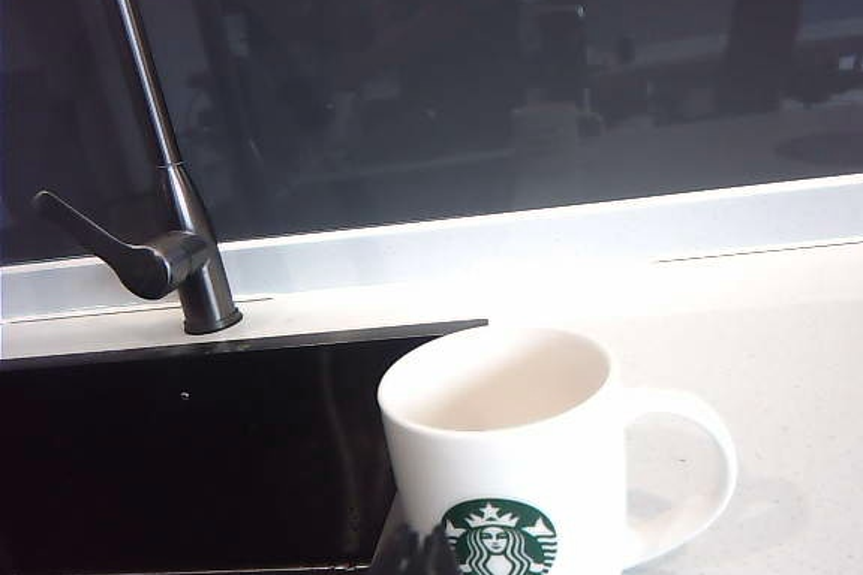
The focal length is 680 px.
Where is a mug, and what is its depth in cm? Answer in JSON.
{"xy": [498, 440], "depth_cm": 20.4}
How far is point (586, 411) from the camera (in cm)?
21.3
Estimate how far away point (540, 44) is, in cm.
58.3
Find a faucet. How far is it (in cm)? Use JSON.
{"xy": [182, 261], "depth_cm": 54.1}
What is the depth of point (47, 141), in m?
0.630
